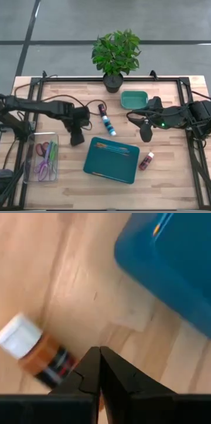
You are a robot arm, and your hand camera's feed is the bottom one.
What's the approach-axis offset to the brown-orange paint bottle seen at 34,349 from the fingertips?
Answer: around 1.0 in
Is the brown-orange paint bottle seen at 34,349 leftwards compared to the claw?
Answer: yes
